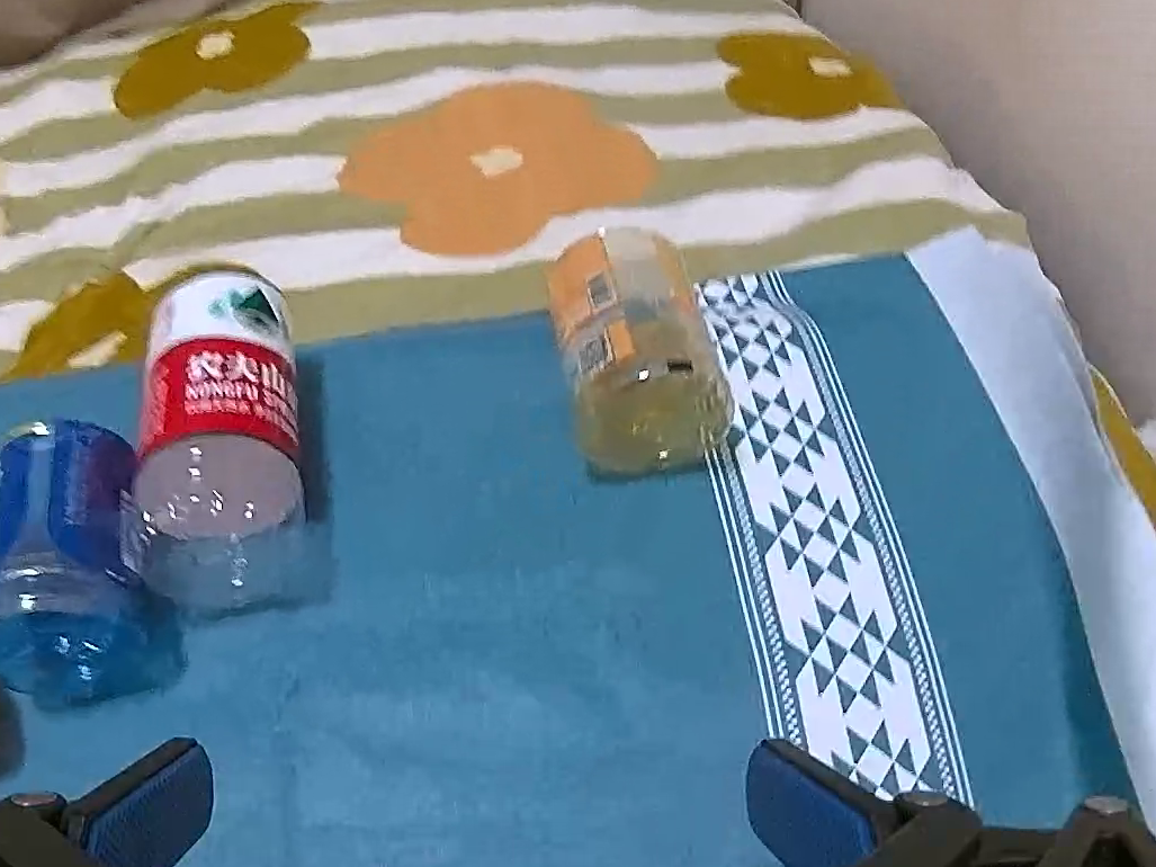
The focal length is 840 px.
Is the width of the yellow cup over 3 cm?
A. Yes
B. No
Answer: A. Yes
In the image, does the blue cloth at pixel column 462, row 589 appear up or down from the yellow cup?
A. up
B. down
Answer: B. down
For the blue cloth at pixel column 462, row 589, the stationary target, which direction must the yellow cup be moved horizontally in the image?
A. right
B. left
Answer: B. left
